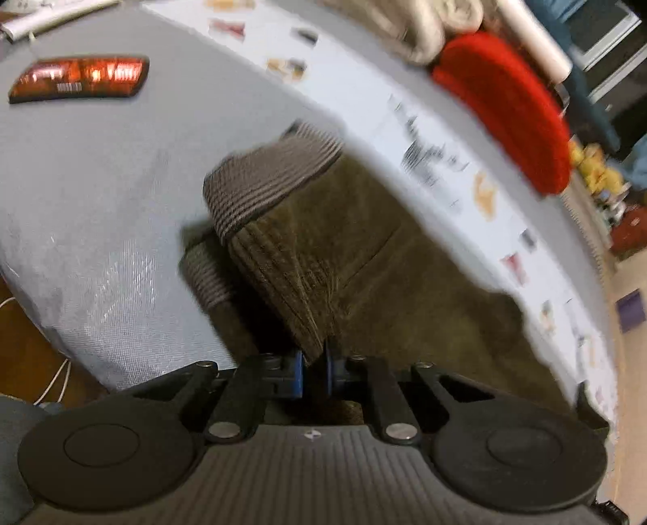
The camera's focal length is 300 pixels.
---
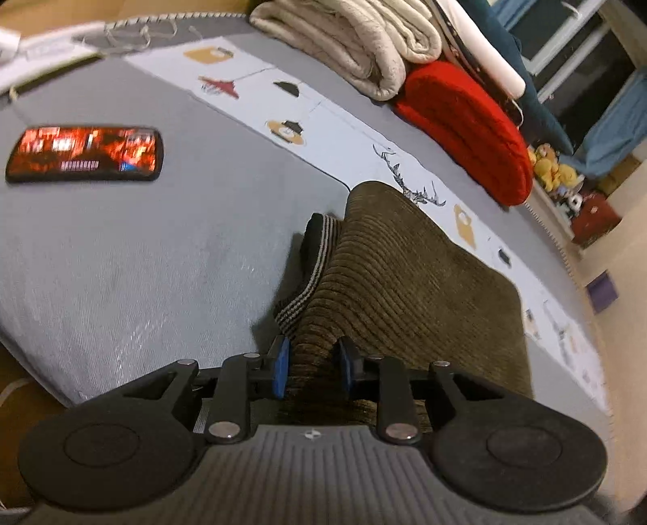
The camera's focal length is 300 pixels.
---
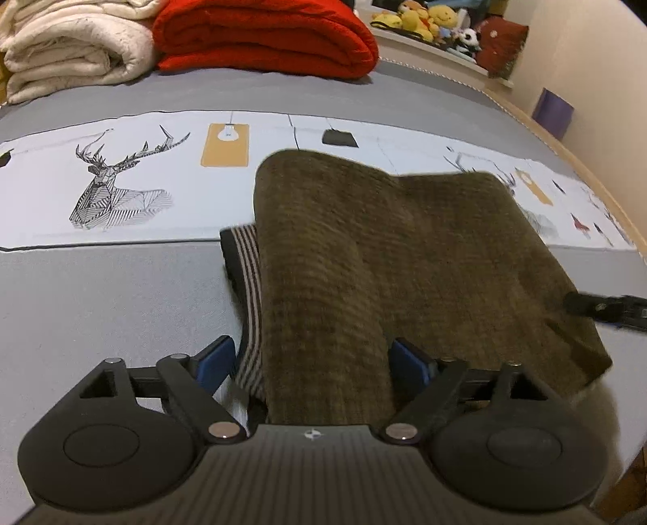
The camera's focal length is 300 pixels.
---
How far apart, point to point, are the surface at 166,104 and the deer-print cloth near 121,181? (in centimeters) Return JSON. {"value_cm": 25.4}
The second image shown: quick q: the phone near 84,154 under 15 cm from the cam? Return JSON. {"value": false}
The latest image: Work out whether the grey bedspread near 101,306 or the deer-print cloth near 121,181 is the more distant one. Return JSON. {"value": "deer-print cloth"}
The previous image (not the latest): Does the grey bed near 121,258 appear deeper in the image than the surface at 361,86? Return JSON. {"value": false}
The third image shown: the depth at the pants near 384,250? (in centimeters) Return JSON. {"value_cm": 20.4}
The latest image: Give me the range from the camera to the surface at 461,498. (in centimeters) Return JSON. {"value_cm": 3.8}
